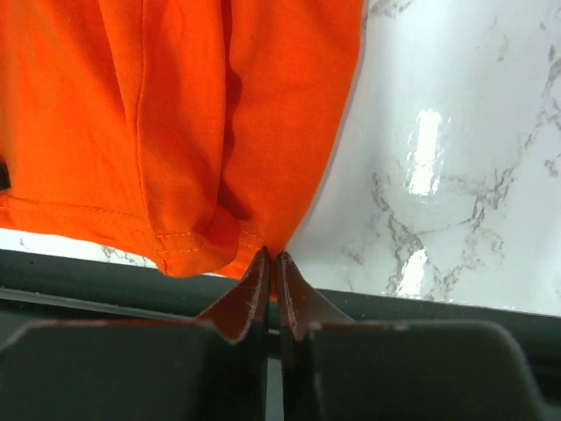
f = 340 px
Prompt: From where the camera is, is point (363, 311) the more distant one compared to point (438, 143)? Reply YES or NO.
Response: YES

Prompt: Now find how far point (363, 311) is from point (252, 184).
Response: Roughly 0.075 m in a straight line.

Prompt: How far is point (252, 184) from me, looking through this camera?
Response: Looks like 0.138 m.

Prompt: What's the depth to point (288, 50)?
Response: The depth is 0.123 m.

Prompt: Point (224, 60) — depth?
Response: It's 0.127 m away.

